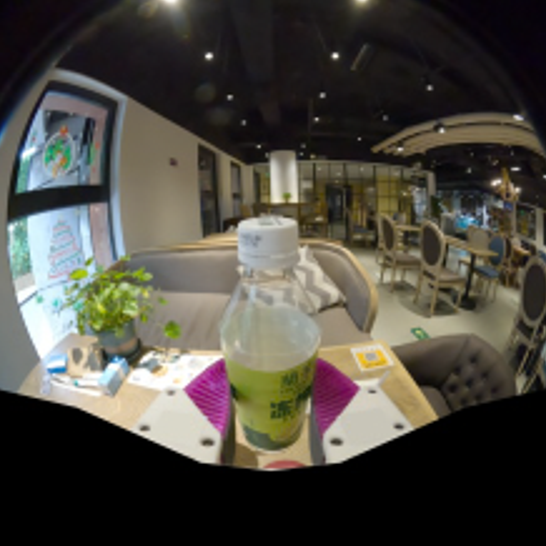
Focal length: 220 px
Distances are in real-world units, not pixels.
Prompt: Estimate the distance that separates the point at (389, 226) and the point at (171, 364).
Response: Best guess: 2.76 m.

Prompt: Is the camera closer to the point at (394, 176) than to the point at (266, 106)?
Response: No.

Prompt: Estimate depth: the point at (236, 101).
Response: 2.51 m or so.

Prompt: Going by depth from the camera, is the point at (389, 226) the nearer one relative to the point at (432, 166)?
Response: Yes.

